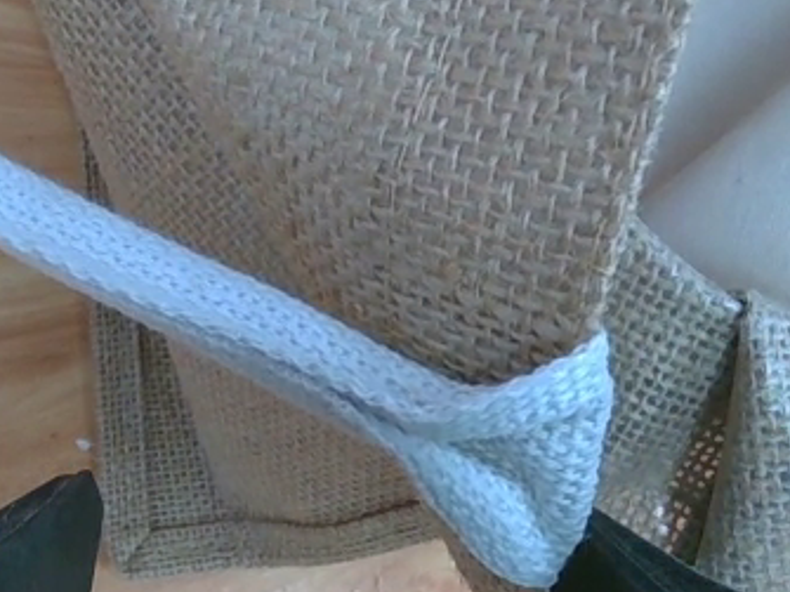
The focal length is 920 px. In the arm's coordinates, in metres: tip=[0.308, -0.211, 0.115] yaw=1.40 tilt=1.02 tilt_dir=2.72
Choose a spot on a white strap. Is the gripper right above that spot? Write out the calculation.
White strap: at (505, 458)
Spot straight below the gripper: (318, 509)
Offset right in the image ≈ 0.006 m
Offset up in the image ≈ 0.008 m
Image right, in the arm's axes = (cos(yaw), sin(yaw)) = (cos(1.40), sin(1.40)) = (0.170, 0.985)
Image up, in the arm's axes = (-sin(yaw), cos(yaw)) = (-0.985, 0.170)
Move = offset right × image right + offset up × image up = 0.006 × (0.170, 0.985) + 0.008 × (-0.985, 0.170) = (-0.007, 0.007) m
Target = tip + move = (0.308, -0.211) + (-0.007, 0.007) = (0.301, -0.204) m
Length of the move = √((-0.007)² + 0.007²) = 0.010 m
Lined up (within 0.02 m)? 0.010 < 0.02, so yes
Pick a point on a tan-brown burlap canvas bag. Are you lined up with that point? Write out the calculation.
Tan-brown burlap canvas bag: at (364, 55)
Spot straight below the gripper: (318, 509)
Offset right in the image ≈ -0.013 m (as if seen from straight overhead; perspective puts the point's pixel right of the landing spot)
Offset up in the image ≈ 0.055 m
Image right, in the arm's axes = (cos(yaw), sin(yaw)) = (cos(1.40), sin(1.40)) = (0.170, 0.985)
Image up, in the arm's axes = (-sin(yaw), cos(yaw)) = (-0.985, 0.170)
Move = offset right × image right + offset up × image up = -0.013 × (0.170, 0.985) + 0.055 × (-0.985, 0.170) = (-0.056, -0.003) m
Target = tip + move = (0.308, -0.211) + (-0.056, -0.003) = (0.252, -0.214) m
Length of the move = √((-0.056)² + (-0.003)²) = 0.056 m
Lined up (within 0.02 m)? 0.056 ≥ 0.02, so no
